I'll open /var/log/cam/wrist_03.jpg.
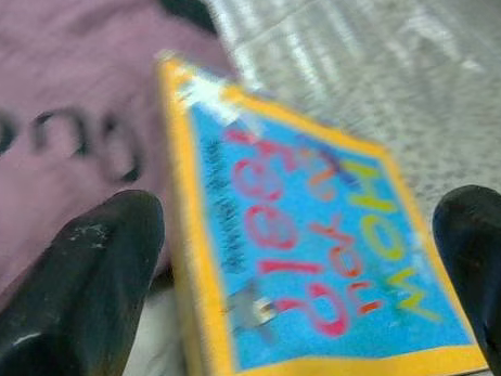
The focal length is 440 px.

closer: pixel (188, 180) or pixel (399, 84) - Pixel (188, 180)
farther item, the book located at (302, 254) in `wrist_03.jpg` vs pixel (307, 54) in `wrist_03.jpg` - Pixel (307, 54) in `wrist_03.jpg`
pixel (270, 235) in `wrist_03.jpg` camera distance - 17 cm
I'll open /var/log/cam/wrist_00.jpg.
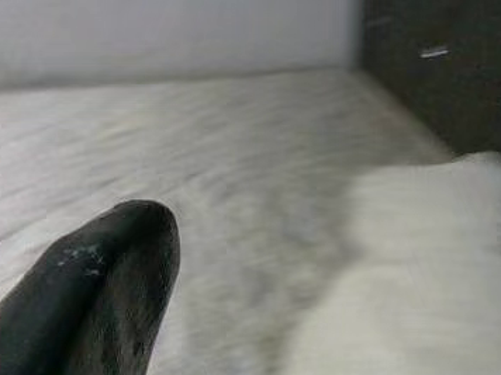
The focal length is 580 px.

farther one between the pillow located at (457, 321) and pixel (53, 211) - Pixel (53, 211)
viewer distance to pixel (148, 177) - 95 cm
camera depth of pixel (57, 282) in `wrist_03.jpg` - 6 cm
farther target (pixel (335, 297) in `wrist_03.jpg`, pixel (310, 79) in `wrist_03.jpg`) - Pixel (310, 79) in `wrist_03.jpg`
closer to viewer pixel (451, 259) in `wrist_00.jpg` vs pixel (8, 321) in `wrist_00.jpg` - Pixel (8, 321) in `wrist_00.jpg`
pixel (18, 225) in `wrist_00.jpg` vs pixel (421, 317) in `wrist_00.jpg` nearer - Pixel (421, 317) in `wrist_00.jpg`
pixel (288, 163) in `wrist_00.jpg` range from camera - 97 cm
